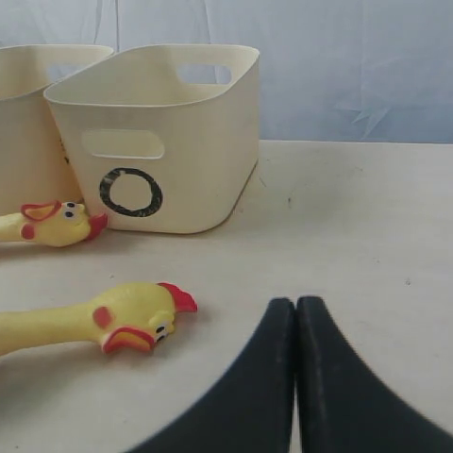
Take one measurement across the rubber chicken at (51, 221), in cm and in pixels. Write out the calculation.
Actual span ≈ 4.2 cm
Edge pixels: (51, 203), (51, 245)
Span in pixels = 245 - 203 = 42 px
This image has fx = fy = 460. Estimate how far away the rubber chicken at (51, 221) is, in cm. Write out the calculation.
Distance = focal length · actual span / span in pixels = 460 · 4.2 / 42 = 46.0 cm
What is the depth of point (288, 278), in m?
0.43
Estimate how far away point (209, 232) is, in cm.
49.2
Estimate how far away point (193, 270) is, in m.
0.44
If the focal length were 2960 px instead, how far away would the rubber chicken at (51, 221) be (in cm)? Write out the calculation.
Distance = focal length · actual span / span in pixels = 2960 · 4.2 / 42 = 296.0 cm
